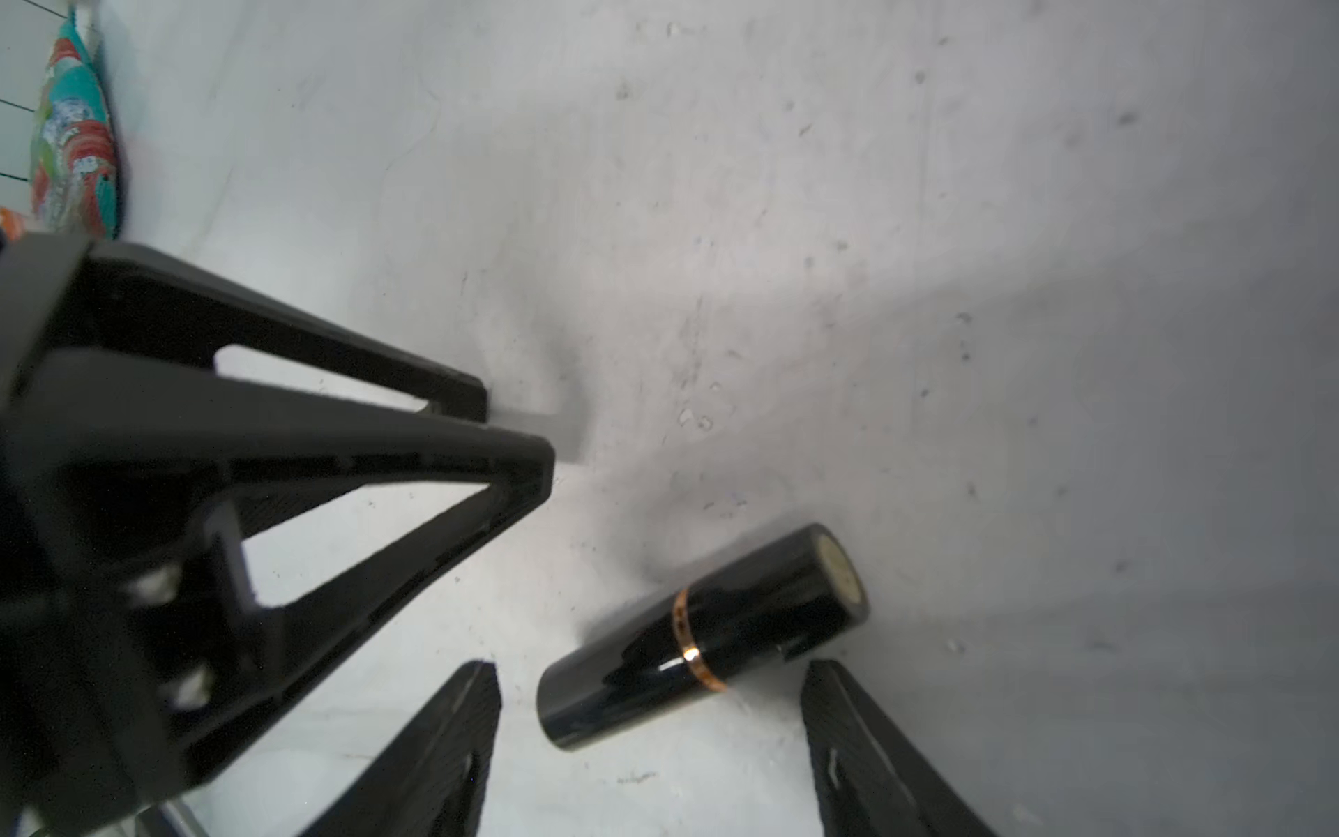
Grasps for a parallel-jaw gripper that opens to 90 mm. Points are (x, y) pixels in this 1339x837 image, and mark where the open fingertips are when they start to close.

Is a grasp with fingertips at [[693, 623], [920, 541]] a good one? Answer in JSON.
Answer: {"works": false, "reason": "finger_hits_object"}

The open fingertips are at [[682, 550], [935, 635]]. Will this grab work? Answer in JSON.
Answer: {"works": false, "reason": "slips"}

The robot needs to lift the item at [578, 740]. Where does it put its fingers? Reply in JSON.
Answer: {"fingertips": [[640, 552], [732, 739]]}

